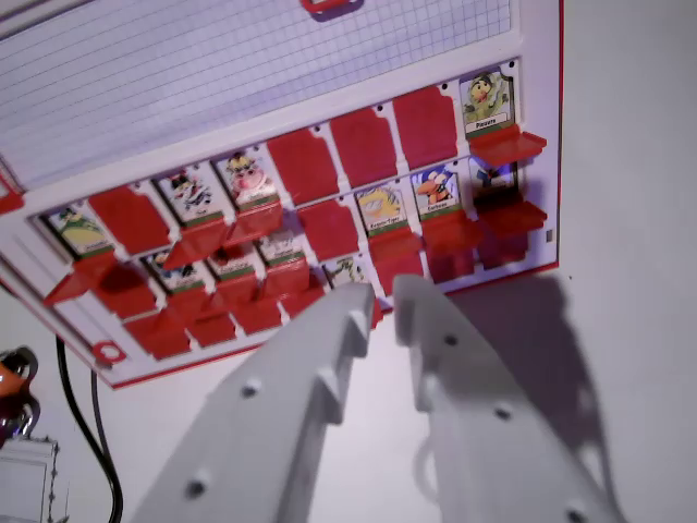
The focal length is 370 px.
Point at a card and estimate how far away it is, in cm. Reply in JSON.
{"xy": [487, 93], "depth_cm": 18.1}
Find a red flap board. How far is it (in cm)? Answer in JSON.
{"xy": [362, 133], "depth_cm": 17.9}
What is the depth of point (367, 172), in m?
0.189
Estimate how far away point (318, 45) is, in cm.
16.0
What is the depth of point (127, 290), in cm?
21.6
